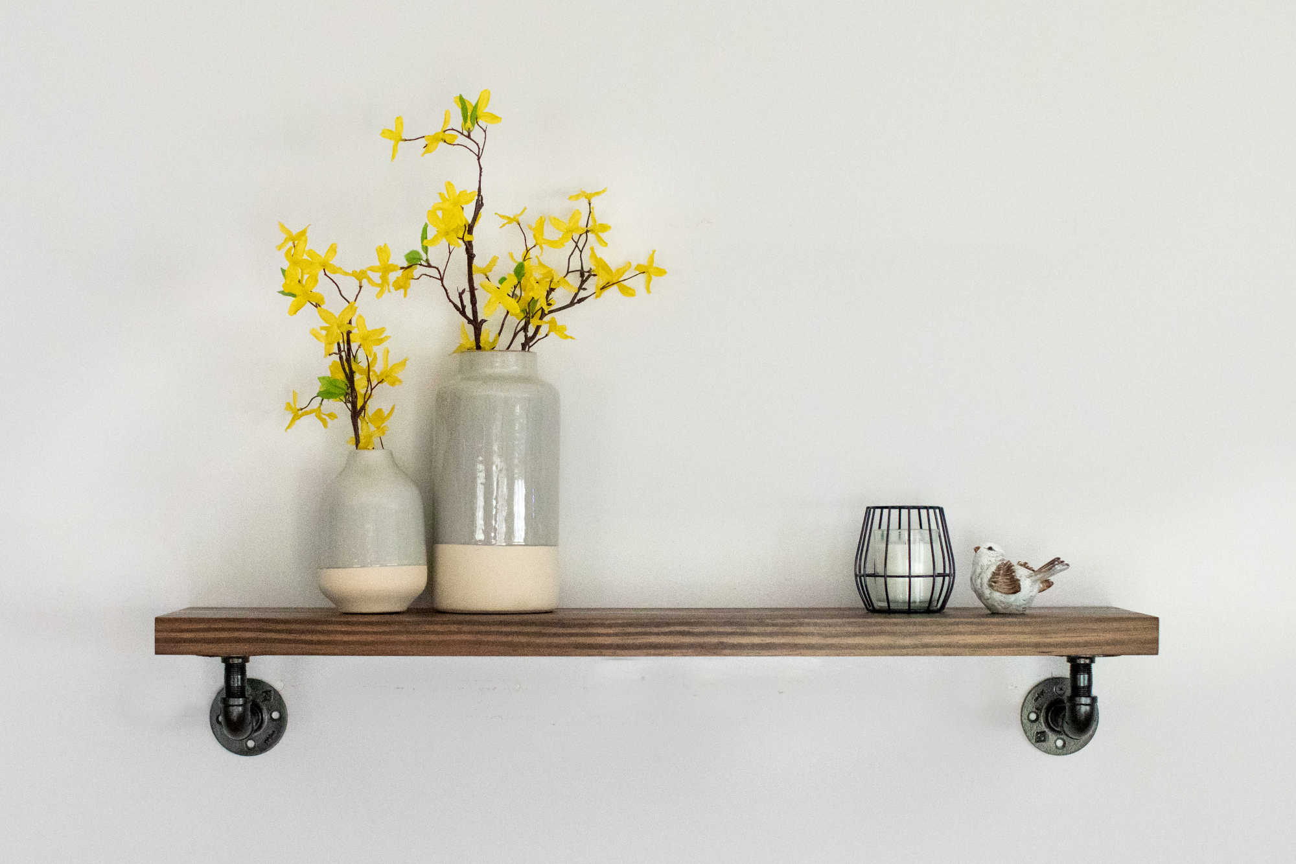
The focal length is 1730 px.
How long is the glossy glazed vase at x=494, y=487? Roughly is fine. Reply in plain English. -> It comes to about 0.3 meters.
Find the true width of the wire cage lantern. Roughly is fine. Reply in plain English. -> Somewhere near 0.1 meters.
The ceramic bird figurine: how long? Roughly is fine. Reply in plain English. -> Looks like 0.1 meters.
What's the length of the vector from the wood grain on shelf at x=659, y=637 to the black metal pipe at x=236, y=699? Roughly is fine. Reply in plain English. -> That's roughly 0.5 meters.
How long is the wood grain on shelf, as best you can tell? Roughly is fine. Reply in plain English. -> My estimate is 1.1 meters.
